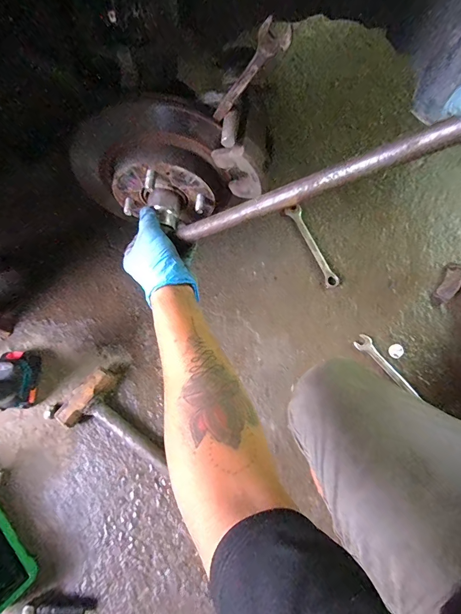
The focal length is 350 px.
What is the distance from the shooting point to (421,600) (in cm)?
35.1

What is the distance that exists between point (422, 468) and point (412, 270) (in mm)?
517

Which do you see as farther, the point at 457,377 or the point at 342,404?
the point at 457,377

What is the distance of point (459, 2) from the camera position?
0.370 m

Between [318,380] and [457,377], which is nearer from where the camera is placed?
[318,380]

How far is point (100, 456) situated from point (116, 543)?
156 millimetres

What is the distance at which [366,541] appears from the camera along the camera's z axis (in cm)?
39.1

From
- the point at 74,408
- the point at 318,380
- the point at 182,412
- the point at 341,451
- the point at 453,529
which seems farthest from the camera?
the point at 74,408

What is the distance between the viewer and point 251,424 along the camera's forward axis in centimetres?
30.7

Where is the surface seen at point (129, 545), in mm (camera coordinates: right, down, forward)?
(-187, 439, 648)

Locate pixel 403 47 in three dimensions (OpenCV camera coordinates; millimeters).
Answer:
(222, -333, 452)

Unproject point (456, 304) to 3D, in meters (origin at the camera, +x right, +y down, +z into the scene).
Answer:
(0.485, -0.004, 0.757)

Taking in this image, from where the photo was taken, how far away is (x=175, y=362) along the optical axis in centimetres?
33.2

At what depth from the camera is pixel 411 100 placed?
1.627 ft

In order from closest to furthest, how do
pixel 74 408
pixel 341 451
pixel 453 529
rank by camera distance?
pixel 453 529 → pixel 341 451 → pixel 74 408

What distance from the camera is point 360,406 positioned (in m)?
0.437

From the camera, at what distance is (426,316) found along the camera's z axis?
759 mm

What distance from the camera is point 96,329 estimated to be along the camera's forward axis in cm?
78.0

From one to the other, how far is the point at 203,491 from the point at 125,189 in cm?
37.2

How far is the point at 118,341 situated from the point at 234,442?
55.0cm

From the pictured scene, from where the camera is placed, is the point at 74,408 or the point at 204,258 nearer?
the point at 74,408

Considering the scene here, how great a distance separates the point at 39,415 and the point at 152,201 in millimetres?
535

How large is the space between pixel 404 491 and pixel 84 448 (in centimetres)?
58.4
